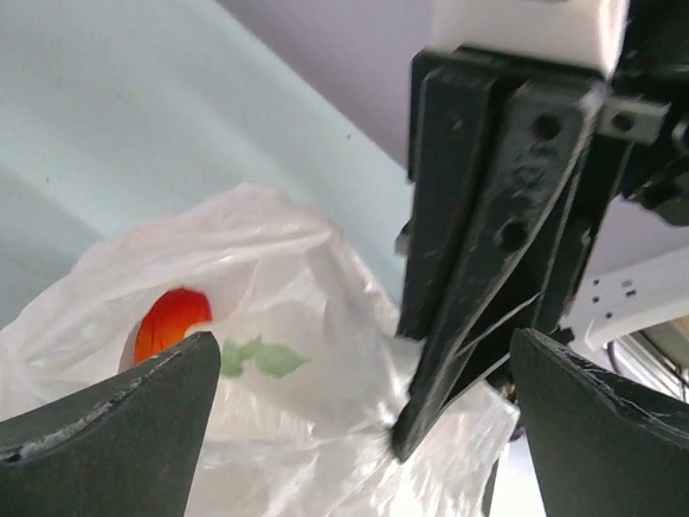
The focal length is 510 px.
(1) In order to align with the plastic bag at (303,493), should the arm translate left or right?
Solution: left
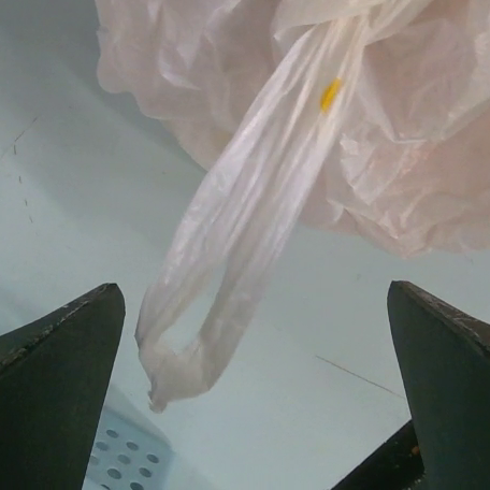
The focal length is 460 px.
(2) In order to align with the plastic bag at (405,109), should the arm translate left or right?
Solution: right
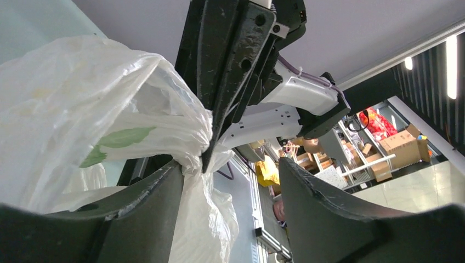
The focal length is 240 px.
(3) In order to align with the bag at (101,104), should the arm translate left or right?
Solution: left
